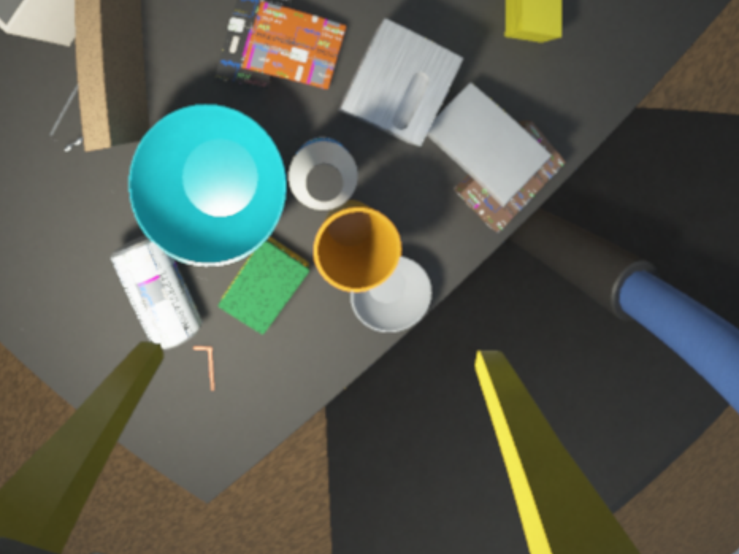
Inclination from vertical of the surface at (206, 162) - 90 degrees
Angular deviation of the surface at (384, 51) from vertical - 90 degrees
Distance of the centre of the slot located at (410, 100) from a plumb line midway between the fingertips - 12 cm
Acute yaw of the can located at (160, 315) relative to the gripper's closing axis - 72 degrees
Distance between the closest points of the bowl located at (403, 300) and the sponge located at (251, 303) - 5 cm
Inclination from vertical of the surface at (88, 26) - 90 degrees
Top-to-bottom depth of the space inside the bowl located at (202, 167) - 7 cm
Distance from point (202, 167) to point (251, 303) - 16 cm
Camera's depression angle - 70 degrees
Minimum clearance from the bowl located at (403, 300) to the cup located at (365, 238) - 1 cm
